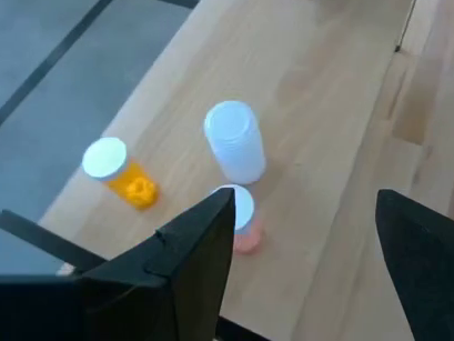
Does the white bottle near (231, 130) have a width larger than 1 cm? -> yes
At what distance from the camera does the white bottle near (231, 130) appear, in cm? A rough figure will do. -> 21 cm
